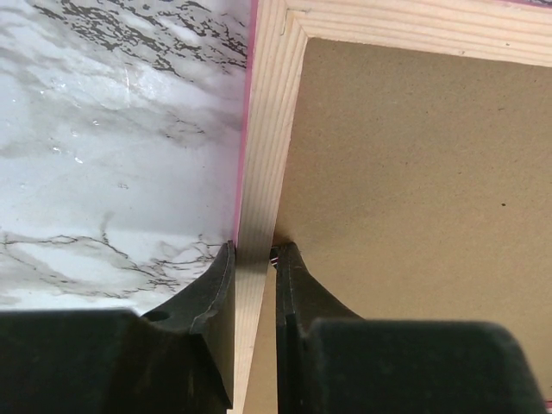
Q1. Is the spot at <507, 59> at a shallower depth than the spot at <535, 228>? Yes or no?
A1. Yes

Q2. Estimate, in the real 3D scene, the distance from the spot at <535, 228> to the spot at <521, 153>. Tell me briefly.
A2. roughly 0.055 meters

Q3. Depth of the spot at <154, 273> from the viewer? Tell me briefly.
A3. That's 0.166 meters.

Q4. What is the range offset of the spot at <81, 296> behind the spot at <521, 153>? Tell me briefly.
A4. 0.029 meters more distance.

Q5. What's the distance to the spot at <40, 34> from the camera position? Tell me briefly.
A5. 0.096 meters, roughly.

Q6. What's the distance to the spot at <536, 116> from the camera position? Tell me briefly.
A6. Approximately 0.130 meters.

Q7. Straight-line distance, the spot at <81, 296> to the spot at <507, 59>? Tell me briefly.
A7. roughly 0.210 meters

